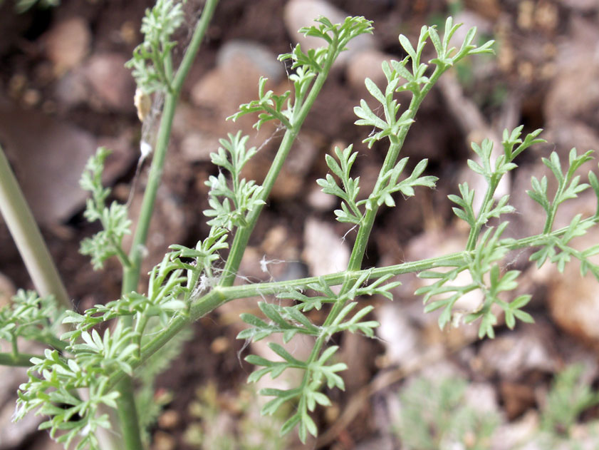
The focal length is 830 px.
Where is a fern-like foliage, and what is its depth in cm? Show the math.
Pixel: (103, 215)
Opposite edges: (96, 151), (103, 265)
Apparent size = √((103 − 96)² + (265 − 151)²) = 114 px
Real size ≈ 2.3 cm
Depth = focal length × real size ÷ apparent size = 830 × 2.3 ÷ 114 = 16.7 cm
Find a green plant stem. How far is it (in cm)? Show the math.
Pixel: (333, 281)
Opposite edges: (144, 345), (593, 217)
Apparent size = √((593 − 144)² + (345 − 217)²) = 467 px
Real size ≈ 7.3 cm
Depth = focal length × real size ÷ apparent size = 830 × 7.3 ÷ 467 = 13.0 cm
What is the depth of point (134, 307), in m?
0.123
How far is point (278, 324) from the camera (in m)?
0.130
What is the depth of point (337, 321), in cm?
12.9
